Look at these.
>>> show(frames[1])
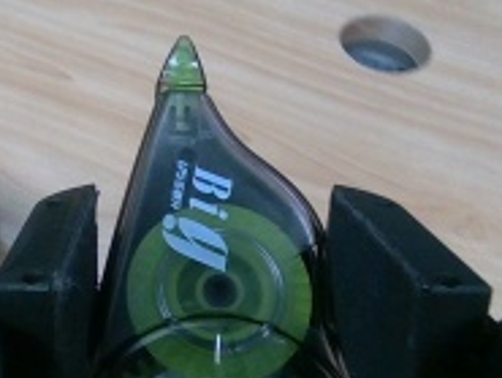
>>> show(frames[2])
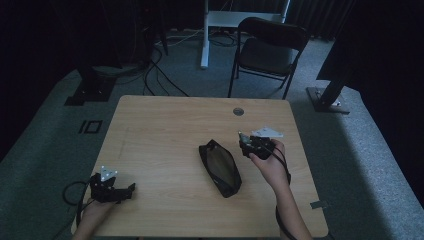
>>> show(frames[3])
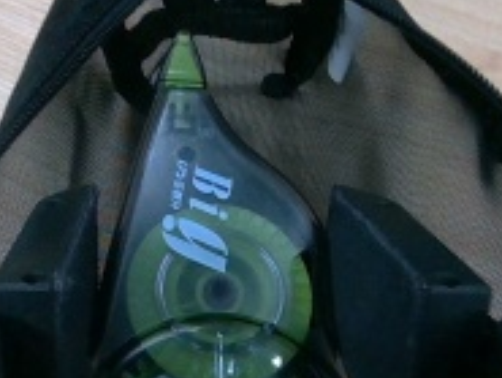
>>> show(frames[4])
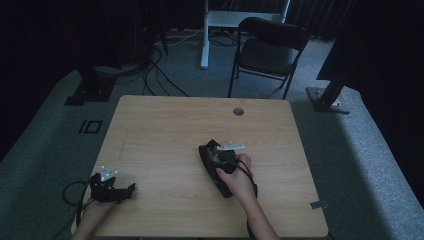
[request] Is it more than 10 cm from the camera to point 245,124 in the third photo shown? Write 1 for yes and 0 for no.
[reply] 1
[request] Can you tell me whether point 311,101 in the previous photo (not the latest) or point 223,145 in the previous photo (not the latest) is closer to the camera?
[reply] point 223,145 in the previous photo (not the latest)
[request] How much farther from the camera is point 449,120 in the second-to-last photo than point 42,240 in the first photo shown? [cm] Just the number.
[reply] 10.9
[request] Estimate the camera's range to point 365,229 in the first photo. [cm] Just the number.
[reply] 9.0
